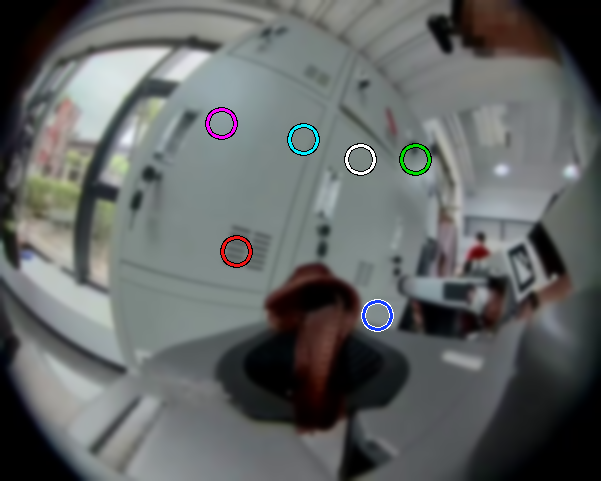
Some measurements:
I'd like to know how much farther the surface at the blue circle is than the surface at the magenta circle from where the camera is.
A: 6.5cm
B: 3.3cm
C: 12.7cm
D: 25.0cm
D
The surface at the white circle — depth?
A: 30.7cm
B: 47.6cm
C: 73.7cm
A
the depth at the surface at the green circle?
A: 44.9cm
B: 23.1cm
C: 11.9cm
A
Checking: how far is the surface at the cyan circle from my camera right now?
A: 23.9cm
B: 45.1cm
A
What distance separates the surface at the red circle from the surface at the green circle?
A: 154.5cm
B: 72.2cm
B
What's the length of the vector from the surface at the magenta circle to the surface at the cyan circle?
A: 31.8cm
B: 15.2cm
B
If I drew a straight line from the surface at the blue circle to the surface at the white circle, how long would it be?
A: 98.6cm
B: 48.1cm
B
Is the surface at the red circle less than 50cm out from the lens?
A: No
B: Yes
B
